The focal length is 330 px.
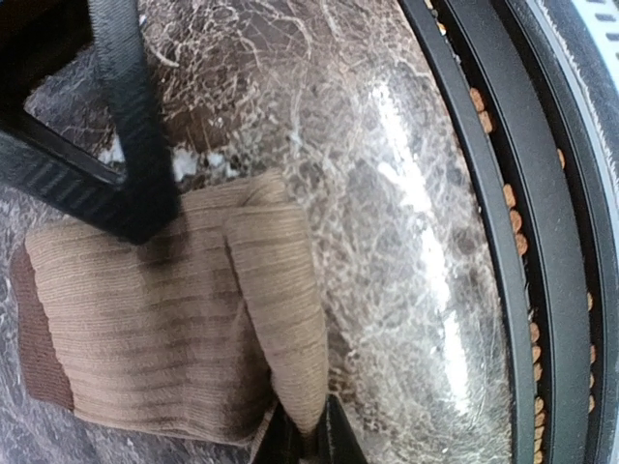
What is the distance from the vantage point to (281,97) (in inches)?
4.07

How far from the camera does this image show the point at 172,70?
0.108 metres

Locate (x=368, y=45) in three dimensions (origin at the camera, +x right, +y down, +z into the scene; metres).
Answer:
(0.023, -0.065, 0.101)

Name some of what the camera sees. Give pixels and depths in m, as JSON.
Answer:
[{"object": "plain tan-brown sock", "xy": [164, 319], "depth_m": 0.099}]

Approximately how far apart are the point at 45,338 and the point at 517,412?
0.190m

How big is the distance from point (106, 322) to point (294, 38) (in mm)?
119

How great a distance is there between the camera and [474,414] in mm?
95

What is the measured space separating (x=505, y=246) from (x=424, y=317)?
36 mm

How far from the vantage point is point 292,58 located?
4.07 inches

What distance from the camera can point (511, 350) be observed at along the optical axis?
0.095m

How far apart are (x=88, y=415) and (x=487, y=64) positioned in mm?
206

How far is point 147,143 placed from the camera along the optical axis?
0.238ft

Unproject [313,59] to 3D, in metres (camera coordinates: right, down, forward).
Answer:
(0.004, -0.059, 0.103)

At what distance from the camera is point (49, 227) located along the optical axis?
0.334 ft

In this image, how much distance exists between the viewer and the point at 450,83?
9.8 centimetres
